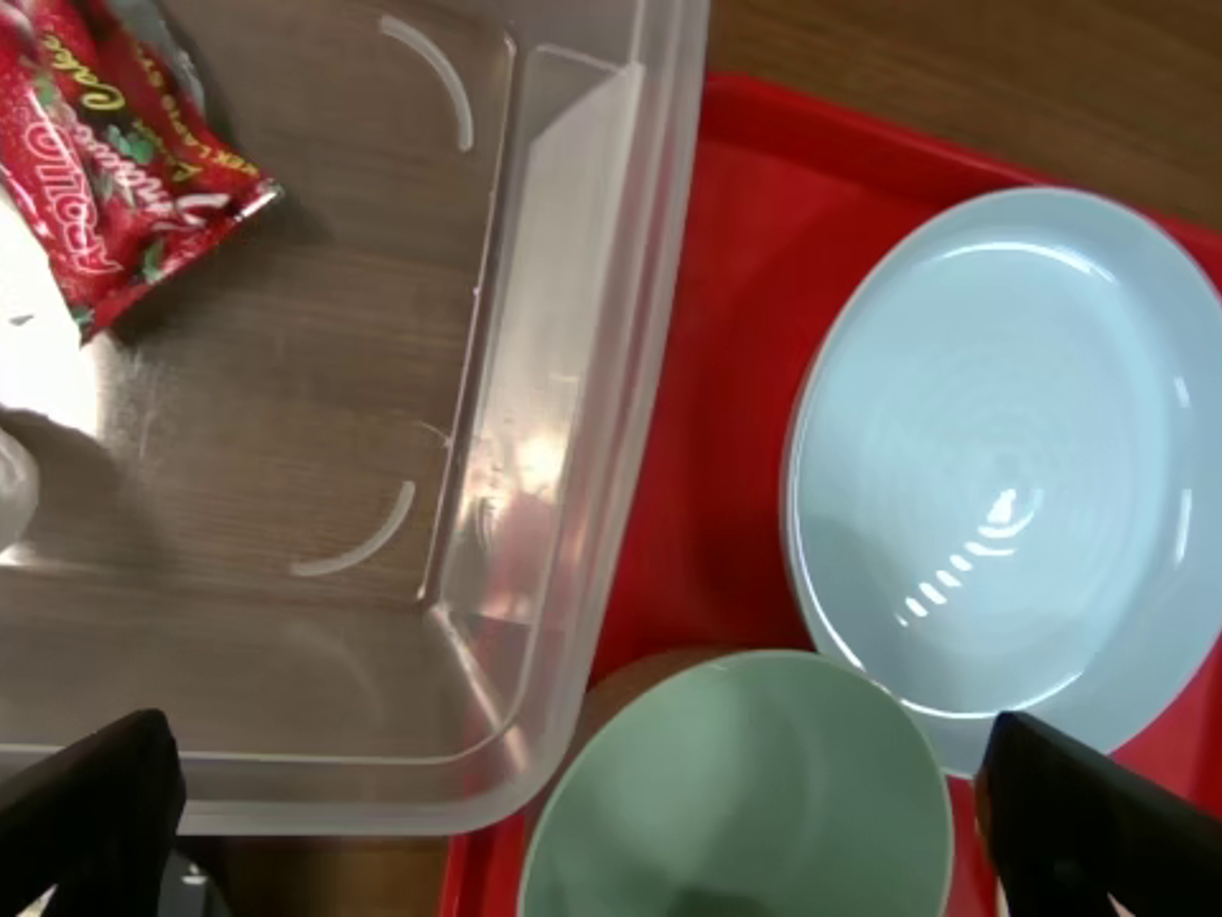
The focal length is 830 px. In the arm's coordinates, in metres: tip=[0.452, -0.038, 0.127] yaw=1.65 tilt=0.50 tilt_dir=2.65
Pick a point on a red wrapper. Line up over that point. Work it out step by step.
Red wrapper: at (67, 105)
Where the gripper would land: (497, 642)
Offset right in the image ≈ -0.079 m
Offset up in the image ≈ 0.102 m
Image right, in the arm's axes = (cos(yaw), sin(yaw)) = (cos(1.65), sin(1.65)) = (-0.079, 0.997)
Image up, in the arm's axes = (-sin(yaw), cos(yaw)) = (-0.997, -0.079)
Move = offset right · image right + offset up · image up = -0.079 · (-0.079, 0.997) + 0.102 · (-0.997, -0.079) = (-0.095, -0.087) m
Goal = tip + move = (0.452, -0.038) + (-0.095, -0.087) = (0.357, -0.125) m
Distance to move = √((-0.095)² + (-0.087)²) = 0.129 m
Lined up already (within 0.02 m)? 0.129 ≥ 0.02, so no
